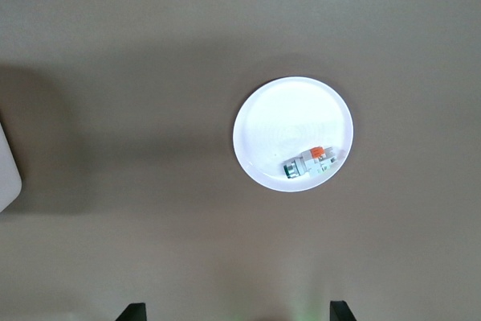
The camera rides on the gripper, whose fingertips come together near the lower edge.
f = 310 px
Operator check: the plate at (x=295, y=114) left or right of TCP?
Right.
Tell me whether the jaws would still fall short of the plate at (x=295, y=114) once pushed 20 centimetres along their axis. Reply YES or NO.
YES.
